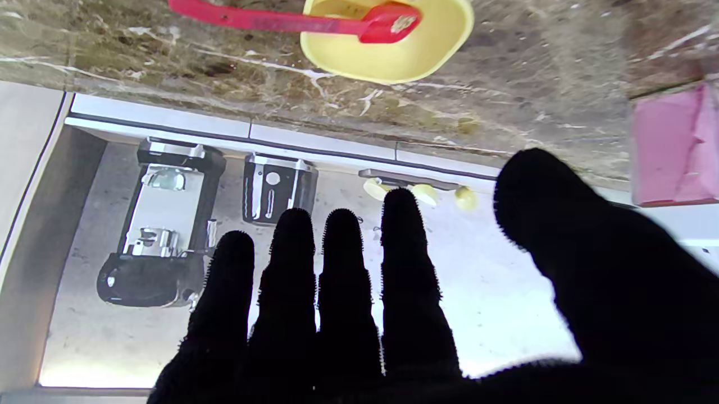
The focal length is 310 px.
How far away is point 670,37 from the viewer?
208 mm

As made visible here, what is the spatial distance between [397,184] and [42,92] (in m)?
0.511

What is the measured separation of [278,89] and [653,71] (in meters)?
0.340

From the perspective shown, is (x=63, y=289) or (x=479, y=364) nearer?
(x=63, y=289)

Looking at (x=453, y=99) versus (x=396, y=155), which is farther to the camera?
(x=396, y=155)

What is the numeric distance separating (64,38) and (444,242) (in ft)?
1.677

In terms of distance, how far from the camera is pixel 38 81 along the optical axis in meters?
0.359

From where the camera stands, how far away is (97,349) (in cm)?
33.8

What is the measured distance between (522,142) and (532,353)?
0.328m

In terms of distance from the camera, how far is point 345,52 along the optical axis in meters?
0.209

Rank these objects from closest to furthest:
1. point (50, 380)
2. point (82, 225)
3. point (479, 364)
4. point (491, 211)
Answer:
point (50, 380)
point (82, 225)
point (479, 364)
point (491, 211)

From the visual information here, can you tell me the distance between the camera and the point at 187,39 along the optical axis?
258 mm

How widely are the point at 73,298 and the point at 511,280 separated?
60.4 centimetres

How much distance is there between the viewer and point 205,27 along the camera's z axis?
24.1cm

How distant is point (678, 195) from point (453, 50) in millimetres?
232

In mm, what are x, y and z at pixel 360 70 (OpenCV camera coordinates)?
(8, -92, 218)

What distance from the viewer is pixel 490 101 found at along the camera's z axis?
0.321 m

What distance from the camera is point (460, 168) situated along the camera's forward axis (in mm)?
538

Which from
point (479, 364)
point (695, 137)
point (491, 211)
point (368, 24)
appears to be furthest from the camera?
point (491, 211)

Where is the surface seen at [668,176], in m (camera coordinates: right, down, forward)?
(0.272, -0.021, 0.257)

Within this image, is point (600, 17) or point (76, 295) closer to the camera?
point (600, 17)

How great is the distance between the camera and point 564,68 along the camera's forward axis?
0.254 m

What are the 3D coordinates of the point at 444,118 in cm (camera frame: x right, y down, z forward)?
(11.6, -10.1, 37.7)
